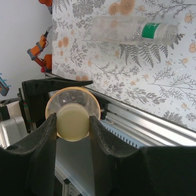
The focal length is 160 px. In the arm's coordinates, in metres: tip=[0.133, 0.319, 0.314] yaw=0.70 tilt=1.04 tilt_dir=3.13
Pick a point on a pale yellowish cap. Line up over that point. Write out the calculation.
Pale yellowish cap: pixel (72, 121)
Going straight down, the gripper lands at: (74, 118)
Offset right in the picture: about 0.003 m
Offset up in the picture: about -0.001 m
Picture right, in the arm's axes = (cos(yaw), sin(yaw)) = (cos(0.70), sin(0.70)) = (0.765, 0.644)
Picture up, in the arm's axes = (-sin(yaw), cos(yaw)) = (-0.644, 0.765)
Move = offset right * picture right + offset up * picture up = 0.003 * (0.765, 0.644) + (-0.001) * (-0.644, 0.765) = (0.003, 0.001) m
Goal = tip + move = (0.133, 0.319) + (0.003, 0.001) = (0.136, 0.320) m
Distance to move = sqrt(0.003^2 + 0.001^2) = 0.003 m
Lined up before moving (within 0.02 m)? 0.003 < 0.02, so yes
